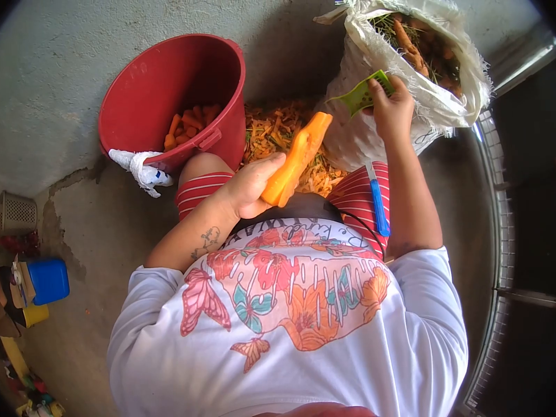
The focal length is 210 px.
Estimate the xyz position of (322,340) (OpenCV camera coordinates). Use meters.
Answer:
(0.048, 0.139, 0.190)

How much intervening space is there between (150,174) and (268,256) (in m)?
0.40

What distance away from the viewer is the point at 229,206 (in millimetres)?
307

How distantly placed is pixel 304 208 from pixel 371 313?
24.1cm

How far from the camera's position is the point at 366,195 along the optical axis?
1.600ft

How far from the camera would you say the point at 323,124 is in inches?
12.53

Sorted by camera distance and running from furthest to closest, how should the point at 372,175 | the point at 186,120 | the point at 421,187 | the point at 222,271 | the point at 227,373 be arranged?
1. the point at 186,120
2. the point at 372,175
3. the point at 421,187
4. the point at 222,271
5. the point at 227,373

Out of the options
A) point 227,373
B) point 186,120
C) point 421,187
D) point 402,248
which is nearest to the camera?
point 227,373

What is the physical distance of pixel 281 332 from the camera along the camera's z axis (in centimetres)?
20.4

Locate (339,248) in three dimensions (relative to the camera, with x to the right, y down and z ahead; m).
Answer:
(0.082, 0.053, 0.274)

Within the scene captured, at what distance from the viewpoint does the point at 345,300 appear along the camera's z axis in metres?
0.22

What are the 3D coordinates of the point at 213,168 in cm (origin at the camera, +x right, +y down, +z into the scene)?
(-14.7, -9.1, 46.7)

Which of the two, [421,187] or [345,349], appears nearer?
[345,349]

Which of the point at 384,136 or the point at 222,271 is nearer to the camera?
the point at 222,271

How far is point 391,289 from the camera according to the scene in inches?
9.17

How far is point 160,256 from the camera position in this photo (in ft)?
1.02

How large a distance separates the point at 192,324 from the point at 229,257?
0.10 m

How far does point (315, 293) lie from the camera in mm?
232

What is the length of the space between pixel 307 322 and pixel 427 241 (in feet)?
0.79

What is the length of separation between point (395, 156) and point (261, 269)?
26.2 cm

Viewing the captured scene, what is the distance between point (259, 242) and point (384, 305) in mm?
207

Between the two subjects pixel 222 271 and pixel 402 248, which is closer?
pixel 222 271

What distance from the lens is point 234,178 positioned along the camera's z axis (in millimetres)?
300
